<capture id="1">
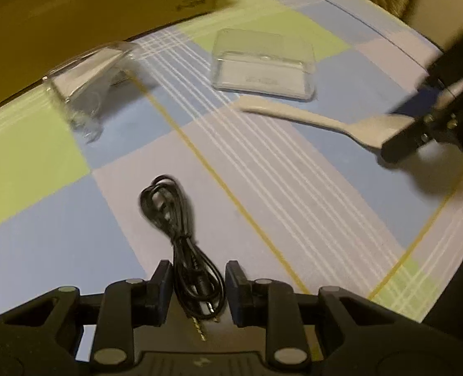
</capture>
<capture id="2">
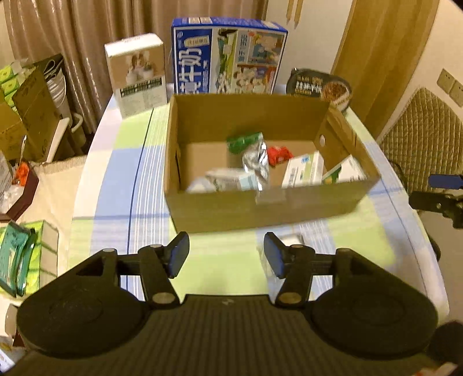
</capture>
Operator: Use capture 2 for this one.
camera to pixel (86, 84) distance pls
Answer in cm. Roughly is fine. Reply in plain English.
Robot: I'd estimate 101 centimetres.
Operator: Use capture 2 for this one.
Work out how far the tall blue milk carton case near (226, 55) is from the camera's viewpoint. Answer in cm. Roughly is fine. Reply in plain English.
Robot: I'd estimate 44 centimetres.
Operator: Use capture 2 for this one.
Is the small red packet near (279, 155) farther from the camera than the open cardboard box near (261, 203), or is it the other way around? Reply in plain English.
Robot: I think the small red packet.
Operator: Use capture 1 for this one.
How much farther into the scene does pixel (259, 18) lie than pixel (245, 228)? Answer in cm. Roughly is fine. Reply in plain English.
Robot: Just about 13 centimetres.
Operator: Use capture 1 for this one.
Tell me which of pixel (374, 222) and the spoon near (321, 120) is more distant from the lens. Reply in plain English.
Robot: It's the spoon near (321, 120).
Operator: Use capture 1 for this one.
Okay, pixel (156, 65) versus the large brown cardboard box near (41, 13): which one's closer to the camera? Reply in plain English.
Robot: Looks like the large brown cardboard box near (41, 13).
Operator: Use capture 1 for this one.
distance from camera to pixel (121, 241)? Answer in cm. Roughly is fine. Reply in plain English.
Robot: That's 18 centimetres.
